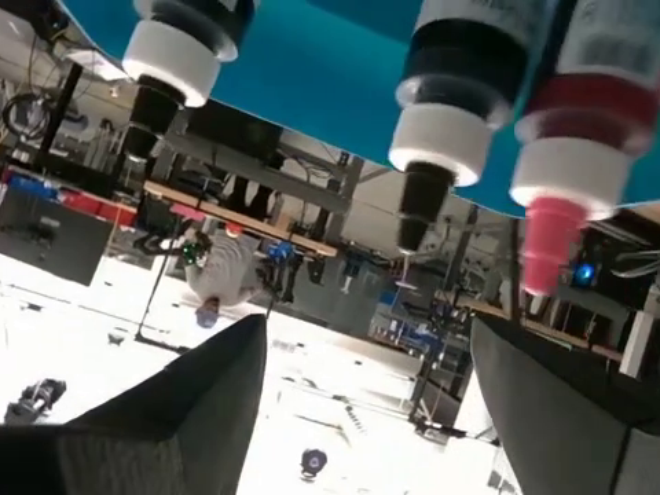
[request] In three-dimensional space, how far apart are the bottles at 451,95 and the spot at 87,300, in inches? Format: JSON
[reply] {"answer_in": 174.4}
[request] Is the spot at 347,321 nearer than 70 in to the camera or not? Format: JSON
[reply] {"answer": false}
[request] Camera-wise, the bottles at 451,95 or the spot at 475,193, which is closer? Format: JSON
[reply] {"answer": "bottles at 451,95"}
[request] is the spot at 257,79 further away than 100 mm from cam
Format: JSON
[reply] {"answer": true}
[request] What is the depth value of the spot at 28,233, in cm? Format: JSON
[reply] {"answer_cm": 265.2}
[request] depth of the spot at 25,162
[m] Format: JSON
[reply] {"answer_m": 2.749}
